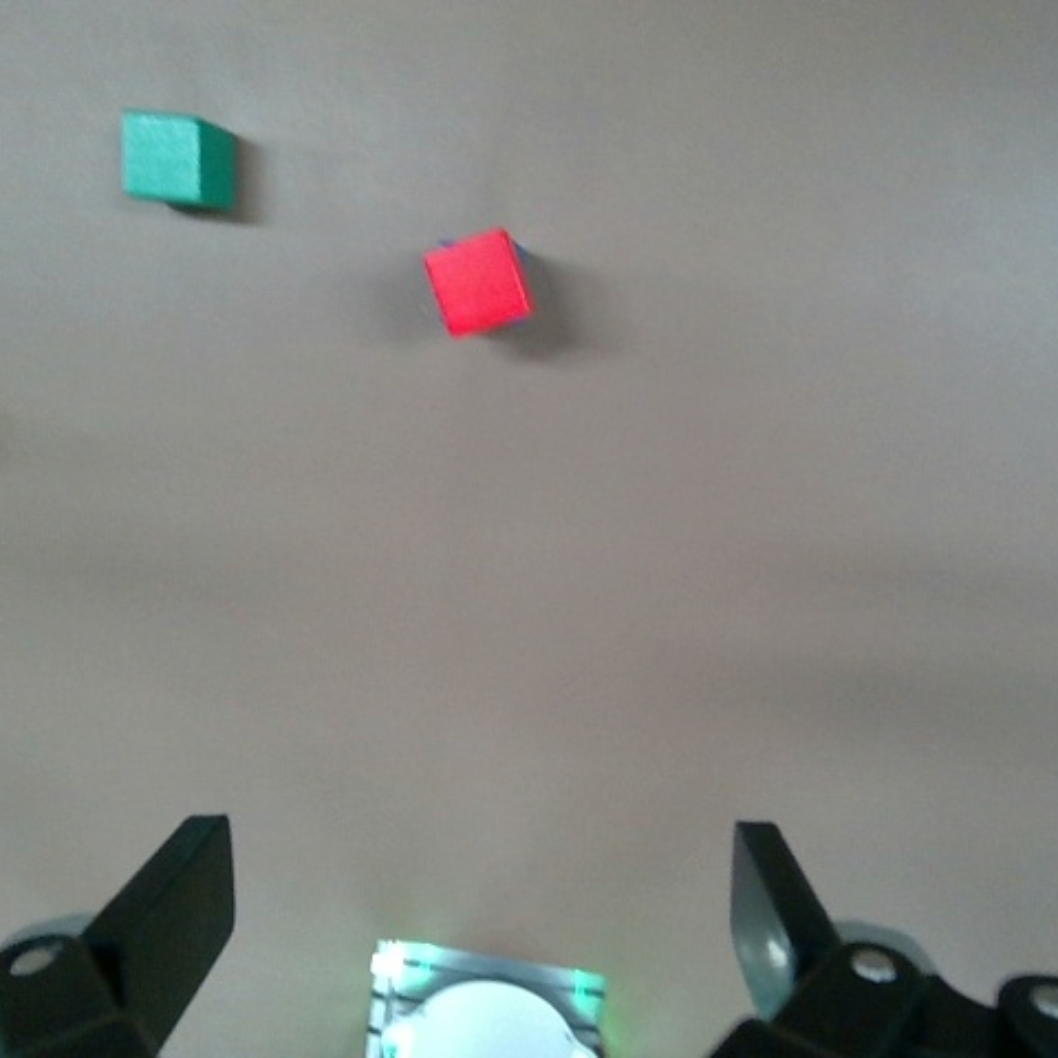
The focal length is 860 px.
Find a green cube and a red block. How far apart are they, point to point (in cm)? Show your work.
Green cube: pixel (177, 155), depth ≈ 51.6 cm
Red block: pixel (477, 274), depth ≈ 49.2 cm
Offset across the image ≈ 20.2 cm
Depth offset = 51.6 − 49.2 = 2.4 cm
Total distance = √(offset across the image² + depth offset²) = √(20.2² + 2.4²) = 20.3 cm
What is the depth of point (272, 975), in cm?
73.6
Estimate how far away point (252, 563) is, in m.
0.636
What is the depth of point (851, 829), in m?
0.666
